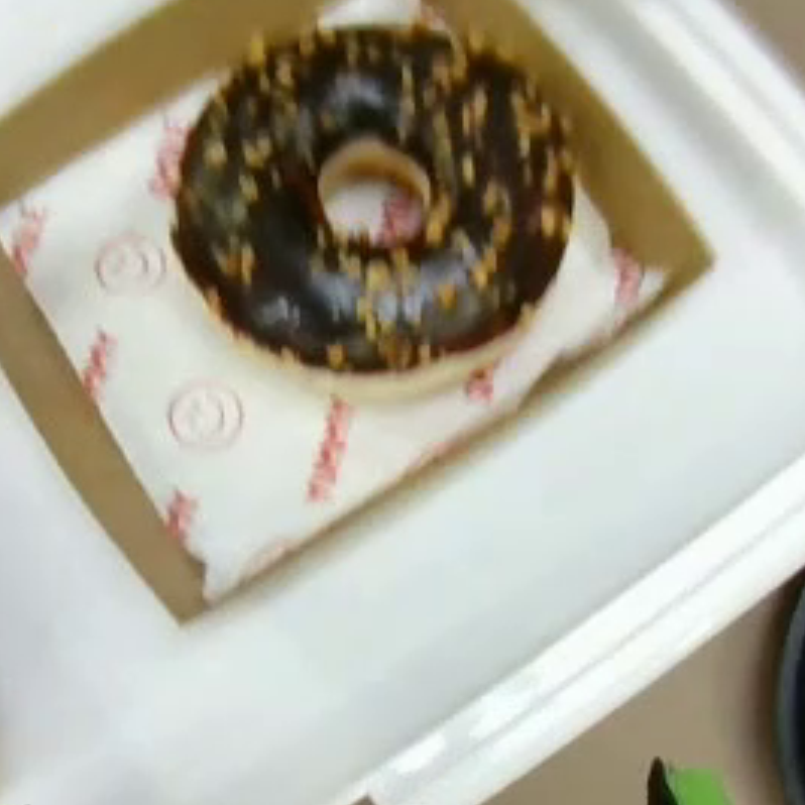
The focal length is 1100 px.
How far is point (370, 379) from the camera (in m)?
0.237
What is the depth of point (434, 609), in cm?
25.2
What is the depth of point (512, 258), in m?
0.228
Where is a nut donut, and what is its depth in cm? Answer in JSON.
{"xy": [422, 110], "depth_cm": 23.7}
